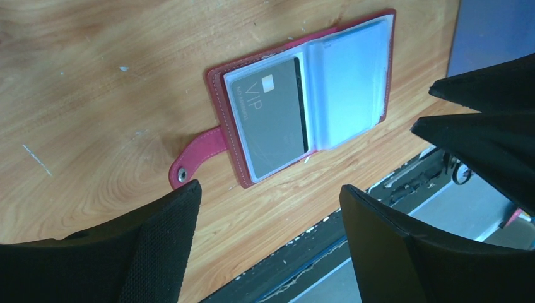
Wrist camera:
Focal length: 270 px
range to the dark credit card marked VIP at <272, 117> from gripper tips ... 7.1 centimetres
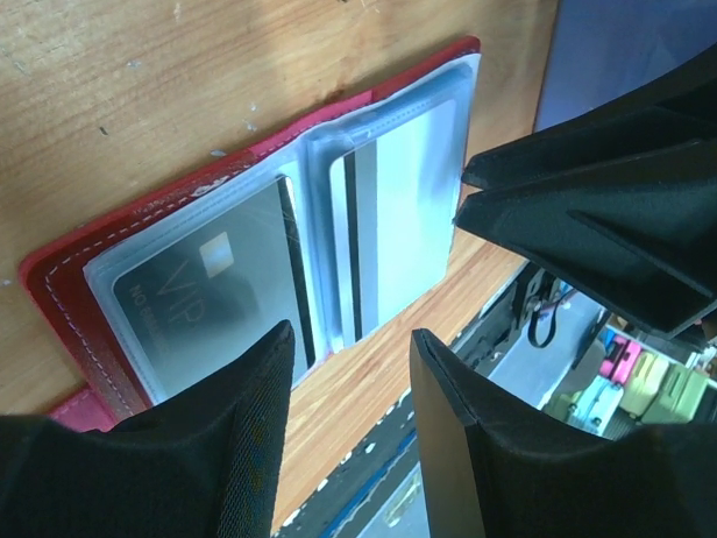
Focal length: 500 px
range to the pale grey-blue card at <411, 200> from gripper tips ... 5.6 centimetres
